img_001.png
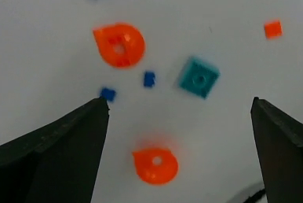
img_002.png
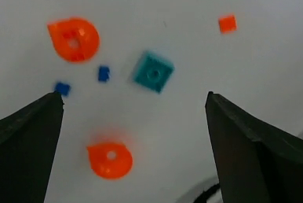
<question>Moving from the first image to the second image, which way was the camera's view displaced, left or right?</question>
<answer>right</answer>
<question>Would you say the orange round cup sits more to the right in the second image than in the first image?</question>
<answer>no</answer>
